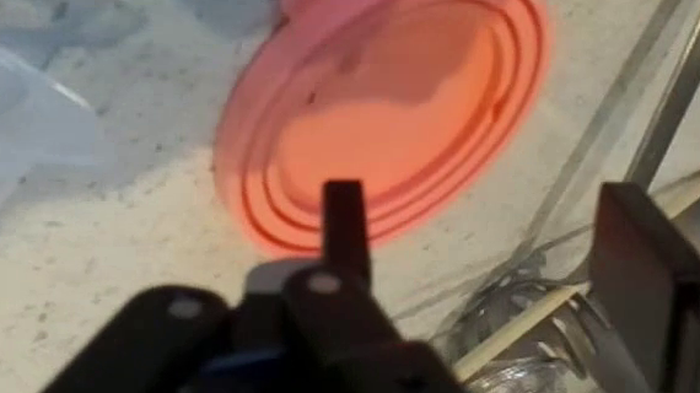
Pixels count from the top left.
the peach lid at (385, 97) distance to camera:
22.3 centimetres
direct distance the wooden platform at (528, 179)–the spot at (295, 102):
not in this picture
